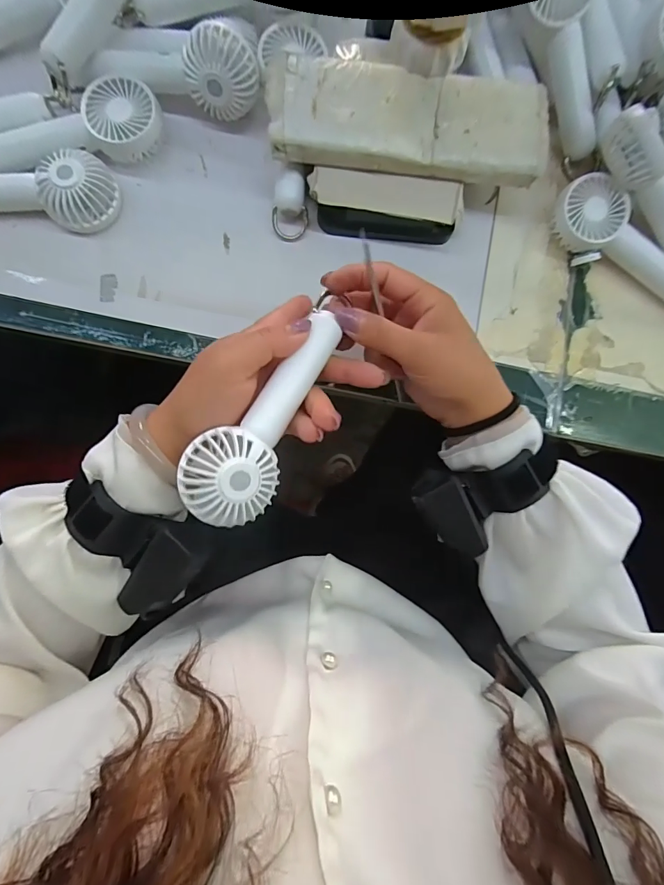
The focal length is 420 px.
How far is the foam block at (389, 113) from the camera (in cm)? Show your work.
Endpoints: (266, 103), (548, 139)
True size: about 21.9 cm
Size in pixels = sqrt((548 - 266)^2 + (139 - 103)^2) = 284 px
Depth = focal length * true size / size in pixels = 420 * 21.9 / 284 = 32.4 cm
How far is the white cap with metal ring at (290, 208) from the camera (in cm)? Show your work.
Endpoints: (290, 164), (290, 243)
True size: about 6.5 cm
Size in pixels = 243 - 164 = 79 px
Depth = focal length * true size / size in pixels = 420 * 6.5 / 79 = 34.6 cm
